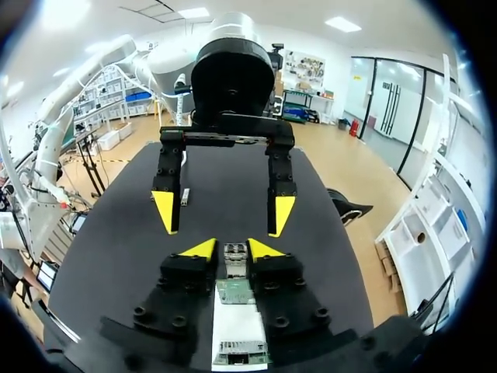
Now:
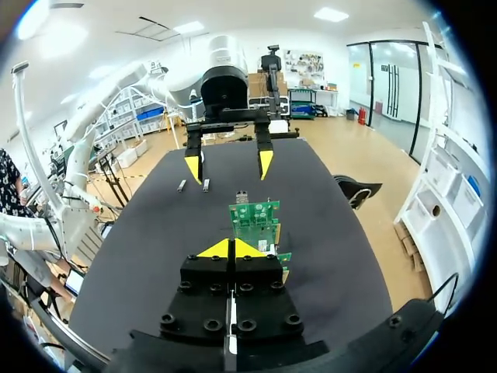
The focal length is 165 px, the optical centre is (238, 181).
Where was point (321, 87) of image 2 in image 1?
[318, 93]
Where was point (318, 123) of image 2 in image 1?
[308, 128]
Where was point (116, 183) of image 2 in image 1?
[92, 169]
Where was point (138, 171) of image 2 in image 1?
[118, 155]
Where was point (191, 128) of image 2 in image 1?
[169, 136]
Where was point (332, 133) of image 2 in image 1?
[322, 140]
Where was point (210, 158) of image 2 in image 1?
[194, 158]
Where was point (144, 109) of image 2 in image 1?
[134, 91]
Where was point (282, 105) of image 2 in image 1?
[275, 105]
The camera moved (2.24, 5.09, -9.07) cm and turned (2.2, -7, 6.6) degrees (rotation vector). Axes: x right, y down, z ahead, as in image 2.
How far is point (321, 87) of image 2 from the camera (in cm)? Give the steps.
Same point in image 1: (318, 93)
Lens distortion: too large to triangulate
Depth ≈ 305.5 cm
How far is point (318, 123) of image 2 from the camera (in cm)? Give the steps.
Same point in image 1: (308, 128)
Lens distortion: too large to triangulate
Depth ≈ 299.3 cm
